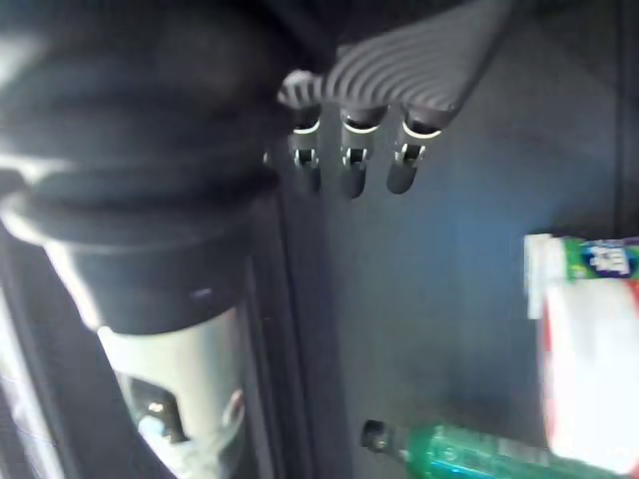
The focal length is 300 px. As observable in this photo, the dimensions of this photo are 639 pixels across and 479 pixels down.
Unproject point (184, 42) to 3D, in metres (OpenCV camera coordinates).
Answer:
(-0.016, -0.026, 0.038)

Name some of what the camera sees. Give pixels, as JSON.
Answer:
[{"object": "gum tubs", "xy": [588, 349]}]

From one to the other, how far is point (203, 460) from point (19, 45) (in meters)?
0.086

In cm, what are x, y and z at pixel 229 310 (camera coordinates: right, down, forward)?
(-1.8, 1.3, 6.7)

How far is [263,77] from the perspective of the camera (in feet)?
0.155

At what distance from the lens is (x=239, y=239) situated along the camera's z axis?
2.37 inches

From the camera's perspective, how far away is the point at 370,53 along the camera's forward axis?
62 millimetres

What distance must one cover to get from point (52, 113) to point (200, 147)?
0.061 ft

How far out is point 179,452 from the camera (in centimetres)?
7.2

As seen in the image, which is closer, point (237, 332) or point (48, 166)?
point (48, 166)

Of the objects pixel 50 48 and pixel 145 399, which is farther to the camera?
pixel 145 399

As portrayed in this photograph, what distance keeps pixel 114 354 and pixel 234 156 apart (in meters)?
0.050

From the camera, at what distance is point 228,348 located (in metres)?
0.070

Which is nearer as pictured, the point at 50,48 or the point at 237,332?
the point at 50,48

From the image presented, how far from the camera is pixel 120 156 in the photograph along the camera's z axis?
0.043 metres

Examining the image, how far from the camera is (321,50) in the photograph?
0.168 feet

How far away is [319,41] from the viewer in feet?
0.164

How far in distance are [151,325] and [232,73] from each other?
4.8cm
